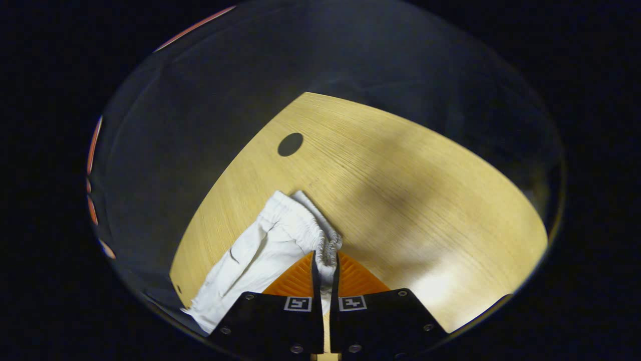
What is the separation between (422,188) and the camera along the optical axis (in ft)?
0.533

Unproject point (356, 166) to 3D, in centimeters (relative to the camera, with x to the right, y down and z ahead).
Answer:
(4.9, -2.8, 21.7)

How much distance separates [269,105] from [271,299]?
429 mm

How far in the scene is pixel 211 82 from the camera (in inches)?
8.81

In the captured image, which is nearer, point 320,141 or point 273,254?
point 273,254

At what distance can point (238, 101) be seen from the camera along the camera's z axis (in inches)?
11.92

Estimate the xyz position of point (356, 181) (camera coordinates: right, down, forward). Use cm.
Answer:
(4.6, -0.5, 20.7)

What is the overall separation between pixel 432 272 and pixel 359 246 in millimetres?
94

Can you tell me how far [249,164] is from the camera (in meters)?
0.342

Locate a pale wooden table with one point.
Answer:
(400,190)

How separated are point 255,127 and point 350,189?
12.64 inches

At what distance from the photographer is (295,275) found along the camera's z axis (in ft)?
0.317

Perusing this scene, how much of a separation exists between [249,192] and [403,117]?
493 millimetres

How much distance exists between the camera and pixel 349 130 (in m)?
0.256

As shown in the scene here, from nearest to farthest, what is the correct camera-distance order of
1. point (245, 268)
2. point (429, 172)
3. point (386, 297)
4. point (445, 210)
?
point (386, 297) → point (445, 210) → point (429, 172) → point (245, 268)

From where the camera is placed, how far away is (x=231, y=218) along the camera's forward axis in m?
0.290

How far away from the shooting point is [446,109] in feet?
1.188
